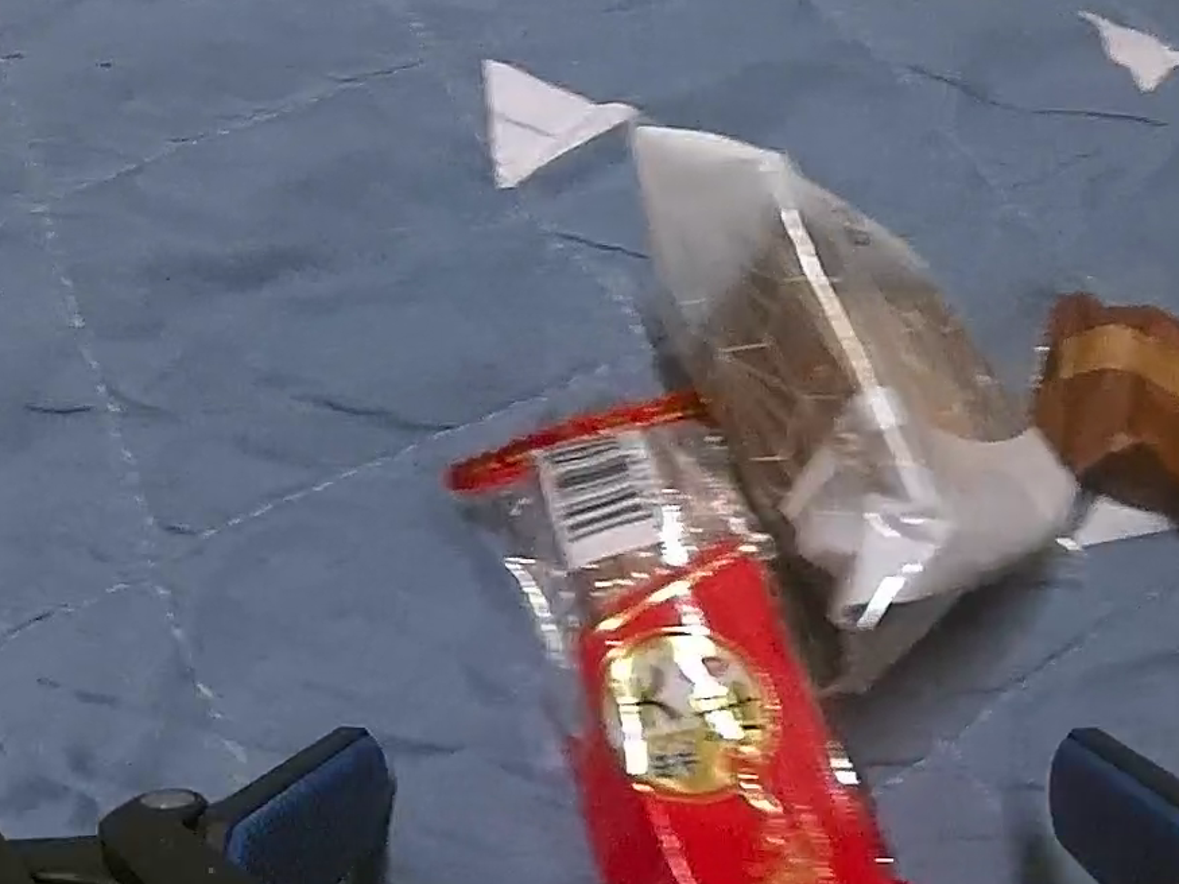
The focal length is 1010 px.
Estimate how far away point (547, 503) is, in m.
0.163
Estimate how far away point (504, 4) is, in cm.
24.6
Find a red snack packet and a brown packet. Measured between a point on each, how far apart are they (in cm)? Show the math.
Red snack packet: pixel (747, 873), depth: about 13.6 cm
Brown packet: pixel (1166, 417), depth: about 20.3 cm
Offset across the image: about 11.7 cm
Depth offset = 20.3 - 13.6 = 6.7 cm
Distance = sqrt(offset across the image^2 + depth offset^2) = sqrt(11.7^2 + 6.7^2) = 13.5 cm
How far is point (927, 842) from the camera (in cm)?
17.1
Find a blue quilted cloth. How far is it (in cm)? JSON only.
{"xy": [43, 496], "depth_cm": 16.3}
